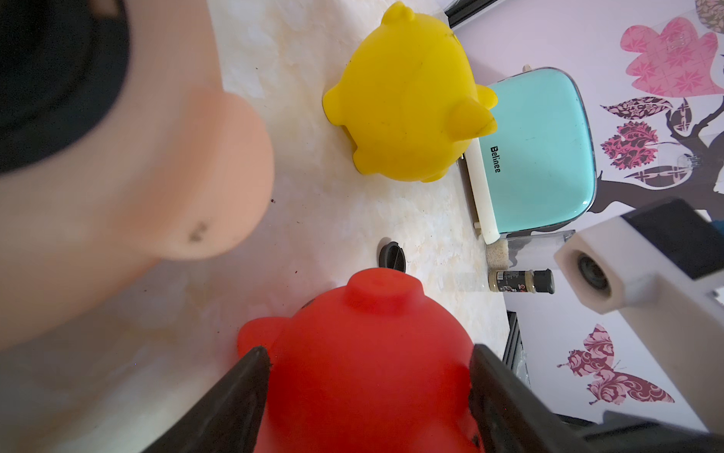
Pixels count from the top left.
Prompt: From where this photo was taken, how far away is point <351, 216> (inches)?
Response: 8.5 in

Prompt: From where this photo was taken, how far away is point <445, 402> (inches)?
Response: 3.3 in

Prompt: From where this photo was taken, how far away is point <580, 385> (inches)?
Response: 24.9 in

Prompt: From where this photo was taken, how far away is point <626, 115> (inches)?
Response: 19.8 in

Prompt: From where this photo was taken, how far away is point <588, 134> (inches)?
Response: 15.5 in

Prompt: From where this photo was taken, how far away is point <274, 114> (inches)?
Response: 6.5 in

